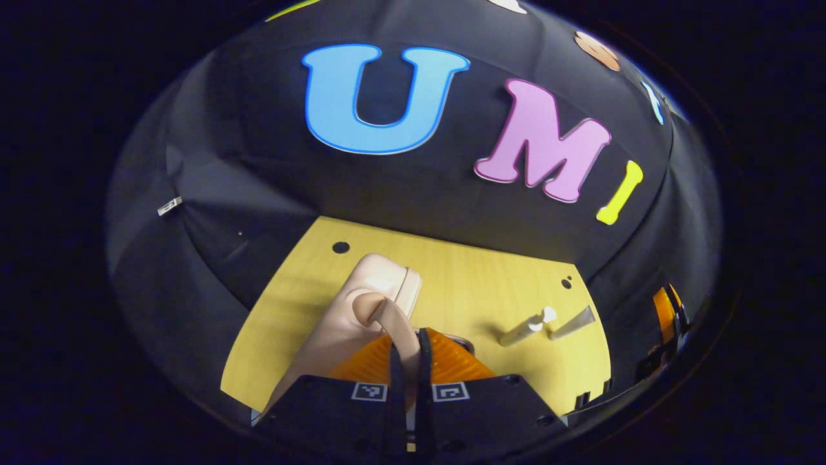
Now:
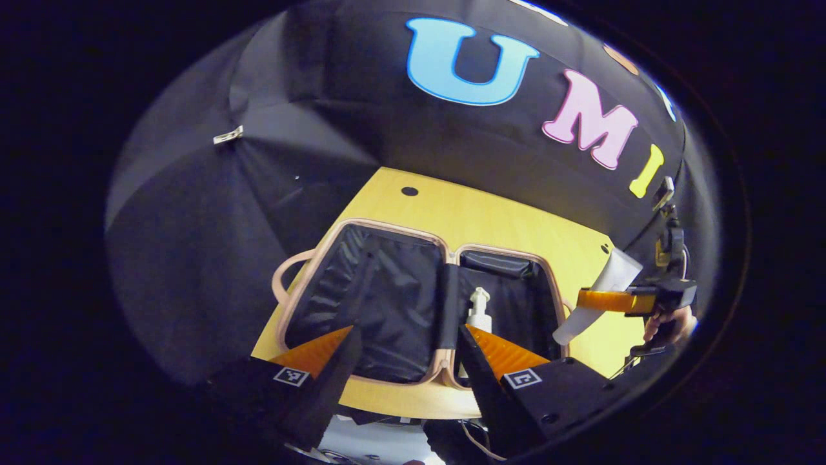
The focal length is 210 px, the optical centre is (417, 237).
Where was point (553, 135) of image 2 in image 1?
[489, 176]
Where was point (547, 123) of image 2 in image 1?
[481, 162]
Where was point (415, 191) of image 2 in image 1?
[347, 246]
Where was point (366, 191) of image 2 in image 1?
[300, 248]
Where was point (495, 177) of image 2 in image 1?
[430, 224]
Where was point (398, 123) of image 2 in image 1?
[317, 177]
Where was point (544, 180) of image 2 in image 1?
[487, 222]
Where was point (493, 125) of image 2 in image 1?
[415, 171]
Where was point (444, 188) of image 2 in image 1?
[378, 239]
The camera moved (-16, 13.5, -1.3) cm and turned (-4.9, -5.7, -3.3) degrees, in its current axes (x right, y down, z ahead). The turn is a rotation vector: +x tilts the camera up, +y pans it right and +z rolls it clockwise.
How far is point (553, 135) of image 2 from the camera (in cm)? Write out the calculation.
Match in image 1: (489, 176)
Lens distortion: too large to triangulate
Estimated depth ~ 44.6 cm
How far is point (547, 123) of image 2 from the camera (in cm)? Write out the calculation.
Match in image 1: (481, 162)
Lens distortion: too large to triangulate
Estimated depth ~ 42.0 cm
